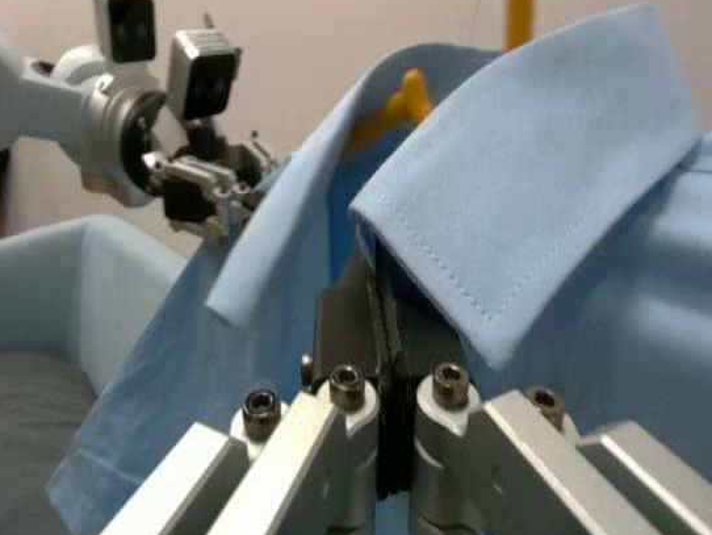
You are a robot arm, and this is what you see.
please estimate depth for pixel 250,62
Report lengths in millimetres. 1008
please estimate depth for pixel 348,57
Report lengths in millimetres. 839
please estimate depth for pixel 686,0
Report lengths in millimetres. 546
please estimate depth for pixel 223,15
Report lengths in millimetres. 1082
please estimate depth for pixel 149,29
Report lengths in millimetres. 337
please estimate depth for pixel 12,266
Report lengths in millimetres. 1270
